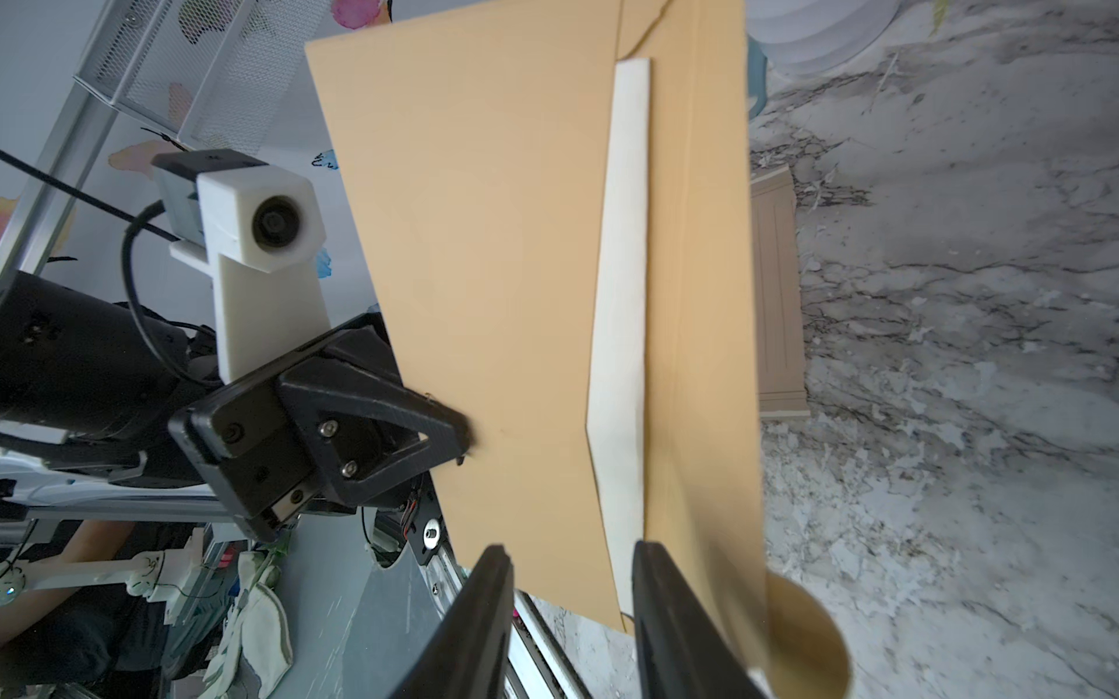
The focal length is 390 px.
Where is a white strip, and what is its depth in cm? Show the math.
Location: (615, 396)
Edge pixels: (592, 336), (644, 337)
Apparent size = √((644 - 592)² + (337 - 336)²) = 52 px
True size ≈ 1.5 cm
Distance = focal length · true size / apparent size = 390 · 1.5 / 52 = 11.2 cm
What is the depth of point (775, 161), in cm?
31.6
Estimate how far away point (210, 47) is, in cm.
47.1
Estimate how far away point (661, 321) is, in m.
0.101
